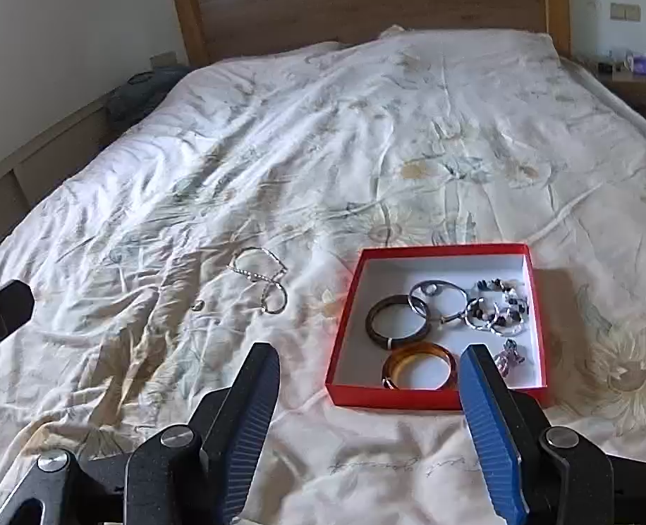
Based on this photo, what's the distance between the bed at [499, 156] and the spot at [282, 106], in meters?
0.740 m
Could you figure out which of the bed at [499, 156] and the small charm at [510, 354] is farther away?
the bed
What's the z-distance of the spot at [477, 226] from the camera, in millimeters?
576 mm
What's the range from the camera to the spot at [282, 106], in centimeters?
125.7 cm
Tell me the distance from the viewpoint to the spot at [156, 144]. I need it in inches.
48.9 in
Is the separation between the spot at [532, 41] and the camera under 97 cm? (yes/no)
no
